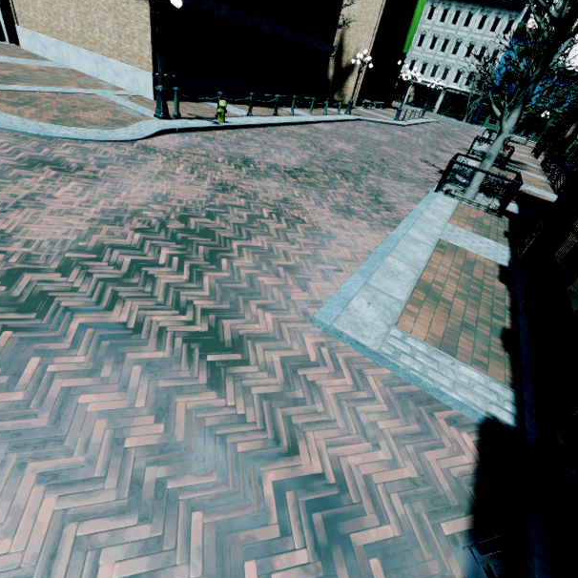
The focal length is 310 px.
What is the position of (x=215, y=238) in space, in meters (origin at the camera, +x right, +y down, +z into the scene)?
(-1.22, -0.83, 5.04)

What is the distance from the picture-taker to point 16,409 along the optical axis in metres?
2.44

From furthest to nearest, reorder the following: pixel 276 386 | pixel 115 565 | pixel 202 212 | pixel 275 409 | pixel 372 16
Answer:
pixel 372 16 > pixel 202 212 > pixel 276 386 > pixel 275 409 > pixel 115 565

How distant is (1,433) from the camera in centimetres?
230

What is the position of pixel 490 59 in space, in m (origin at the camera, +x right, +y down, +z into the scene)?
(26.41, -30.05, 39.37)

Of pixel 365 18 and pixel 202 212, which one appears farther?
pixel 365 18

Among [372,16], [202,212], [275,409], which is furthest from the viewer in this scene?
[372,16]

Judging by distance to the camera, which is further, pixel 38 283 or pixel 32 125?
pixel 32 125

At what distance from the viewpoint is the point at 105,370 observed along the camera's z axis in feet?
9.34

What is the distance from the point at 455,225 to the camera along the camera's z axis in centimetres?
770

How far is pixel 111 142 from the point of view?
24.7 ft

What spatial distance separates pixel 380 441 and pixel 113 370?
101 inches

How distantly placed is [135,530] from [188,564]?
15.9 inches

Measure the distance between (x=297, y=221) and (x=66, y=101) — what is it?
335 inches

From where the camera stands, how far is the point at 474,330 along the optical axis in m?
4.34

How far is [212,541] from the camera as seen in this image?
2.07 meters

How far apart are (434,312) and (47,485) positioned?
15.1 feet

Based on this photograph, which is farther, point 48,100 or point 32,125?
point 48,100

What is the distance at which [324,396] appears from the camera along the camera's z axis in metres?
3.12

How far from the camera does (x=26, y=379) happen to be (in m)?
2.64

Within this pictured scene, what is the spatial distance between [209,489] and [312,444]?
2.97 ft

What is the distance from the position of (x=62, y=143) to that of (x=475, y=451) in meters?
9.29

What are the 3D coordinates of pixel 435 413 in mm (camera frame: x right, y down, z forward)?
(1549, 1313, 3234)
